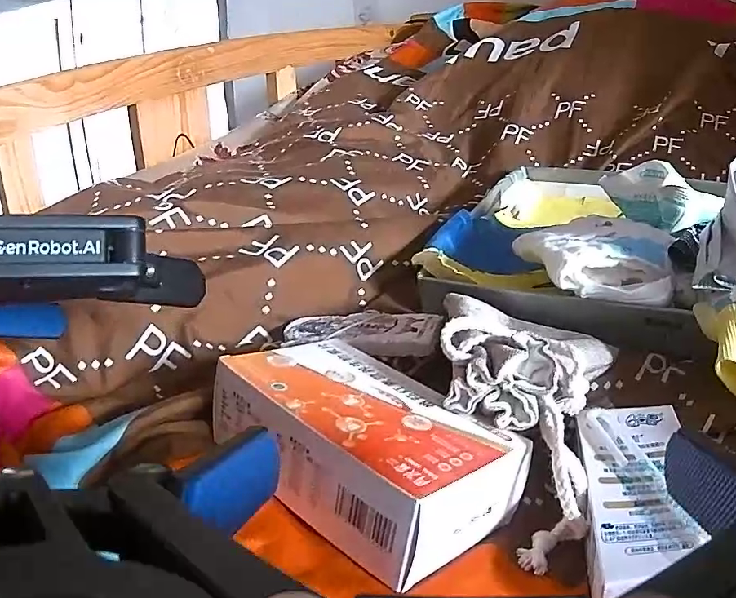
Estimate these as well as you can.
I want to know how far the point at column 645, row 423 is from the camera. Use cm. 26.3
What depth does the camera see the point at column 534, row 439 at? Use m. 0.289
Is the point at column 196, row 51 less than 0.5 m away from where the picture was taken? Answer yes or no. no
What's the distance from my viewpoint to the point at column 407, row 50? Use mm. 988
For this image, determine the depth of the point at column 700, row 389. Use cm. 30.3
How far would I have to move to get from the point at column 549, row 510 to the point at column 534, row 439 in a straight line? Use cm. 4.0
